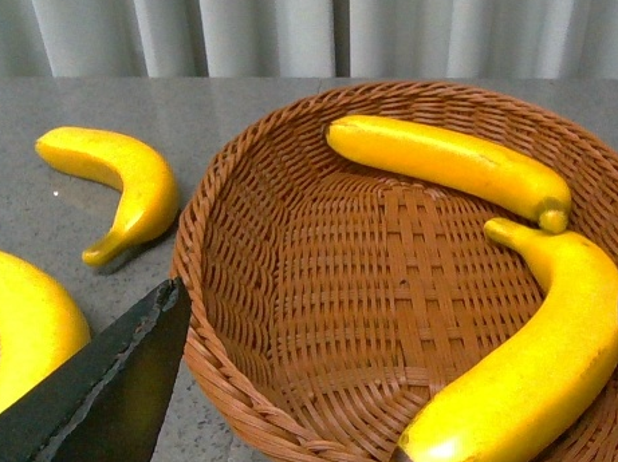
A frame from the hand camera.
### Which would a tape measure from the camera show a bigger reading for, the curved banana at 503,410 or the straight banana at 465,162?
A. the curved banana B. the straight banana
B.

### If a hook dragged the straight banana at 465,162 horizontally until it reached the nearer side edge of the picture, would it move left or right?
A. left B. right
B.

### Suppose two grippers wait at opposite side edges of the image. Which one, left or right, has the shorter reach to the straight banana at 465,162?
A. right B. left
A.

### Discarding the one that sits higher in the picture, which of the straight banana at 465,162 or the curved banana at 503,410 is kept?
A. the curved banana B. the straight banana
A.

